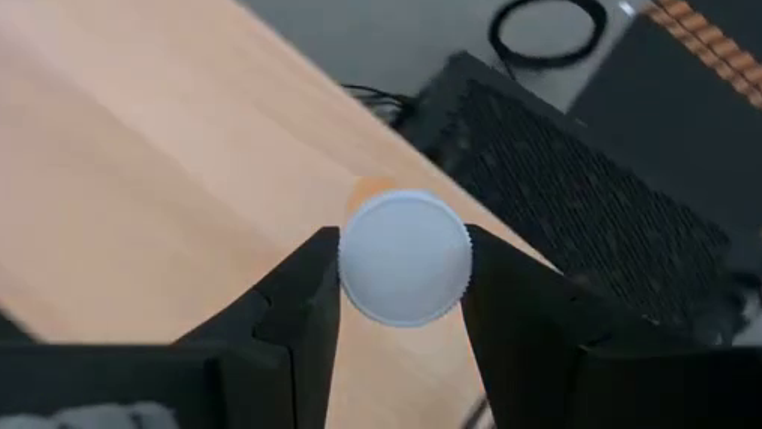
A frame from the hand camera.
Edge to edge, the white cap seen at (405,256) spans 2.5 cm.
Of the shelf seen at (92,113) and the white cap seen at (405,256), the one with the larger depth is the shelf.
